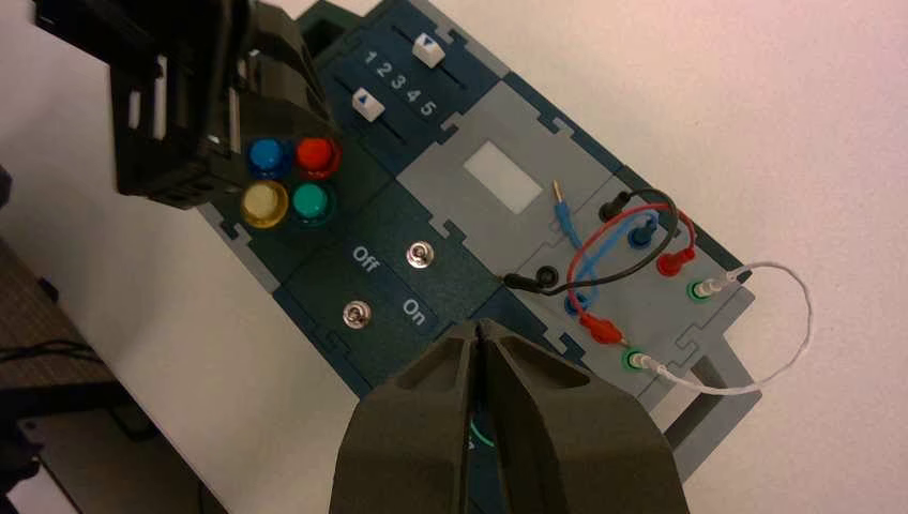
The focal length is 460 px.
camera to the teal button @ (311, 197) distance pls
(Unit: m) 0.288 meters
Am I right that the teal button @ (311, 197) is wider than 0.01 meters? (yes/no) Yes
